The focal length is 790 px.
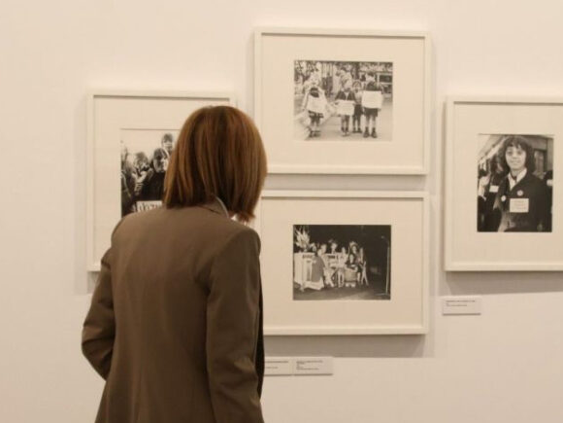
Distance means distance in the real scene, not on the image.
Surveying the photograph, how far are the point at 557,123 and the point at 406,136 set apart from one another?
711 millimetres

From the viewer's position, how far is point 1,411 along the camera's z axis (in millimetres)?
3676

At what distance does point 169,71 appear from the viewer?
3.60 metres

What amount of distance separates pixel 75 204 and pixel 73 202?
0.01 meters

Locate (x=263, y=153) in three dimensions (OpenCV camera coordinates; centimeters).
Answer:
(-5, -17, 238)

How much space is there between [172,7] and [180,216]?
1632 millimetres

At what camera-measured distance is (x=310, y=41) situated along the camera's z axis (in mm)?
3545

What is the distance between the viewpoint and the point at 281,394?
12.0ft

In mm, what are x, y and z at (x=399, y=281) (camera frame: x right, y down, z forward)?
(537, 318, 3572)

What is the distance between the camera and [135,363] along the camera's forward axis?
2.34 meters

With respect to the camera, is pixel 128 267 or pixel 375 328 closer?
pixel 128 267

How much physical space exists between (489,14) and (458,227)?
39.2 inches

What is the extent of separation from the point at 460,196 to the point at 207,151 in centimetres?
164

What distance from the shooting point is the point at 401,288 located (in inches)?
141

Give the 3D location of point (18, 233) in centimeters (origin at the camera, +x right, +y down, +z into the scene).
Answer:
(-116, 10, 364)

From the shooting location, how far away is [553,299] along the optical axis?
363 centimetres

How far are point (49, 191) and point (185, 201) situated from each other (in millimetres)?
1524

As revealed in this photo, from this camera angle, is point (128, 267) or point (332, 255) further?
point (332, 255)

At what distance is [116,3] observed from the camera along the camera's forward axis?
11.9 ft

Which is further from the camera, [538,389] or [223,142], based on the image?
[538,389]

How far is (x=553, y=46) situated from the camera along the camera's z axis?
360 centimetres
